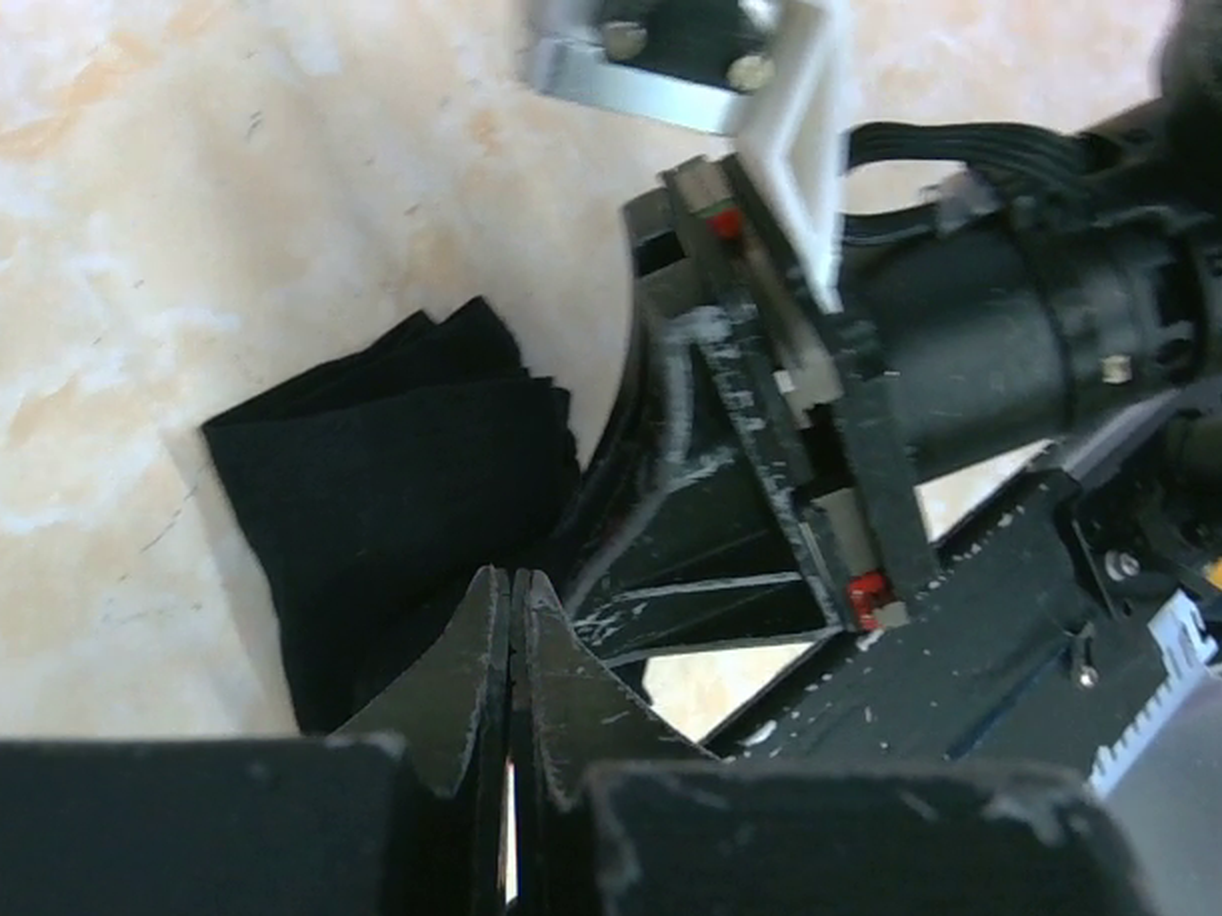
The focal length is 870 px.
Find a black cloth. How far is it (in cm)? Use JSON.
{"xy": [395, 461], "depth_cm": 23.1}
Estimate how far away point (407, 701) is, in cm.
9.0
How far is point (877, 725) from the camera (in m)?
0.32
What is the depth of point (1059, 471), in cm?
38.5
